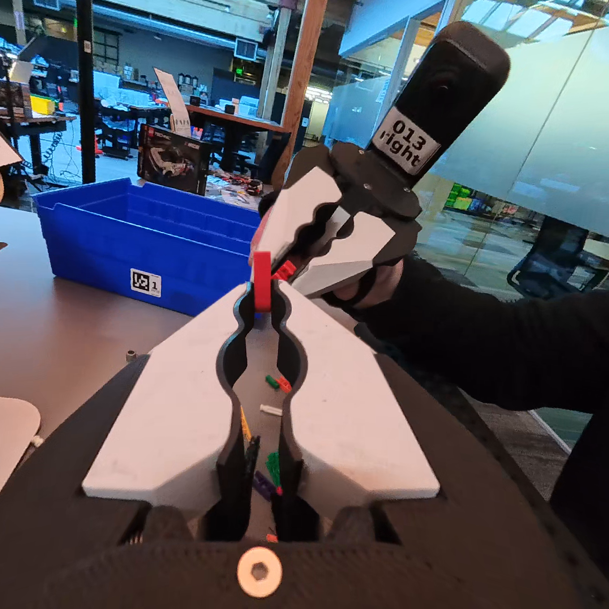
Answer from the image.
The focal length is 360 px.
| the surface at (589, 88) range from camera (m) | 2.2 |
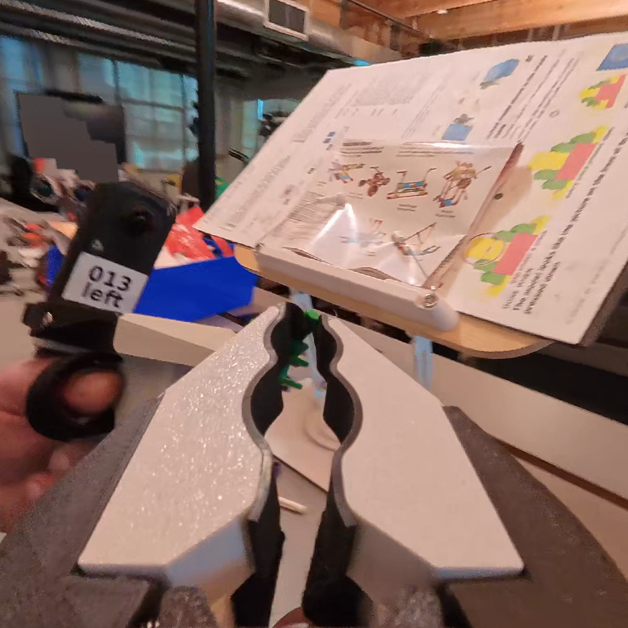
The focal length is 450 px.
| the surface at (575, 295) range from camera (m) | 0.3 |
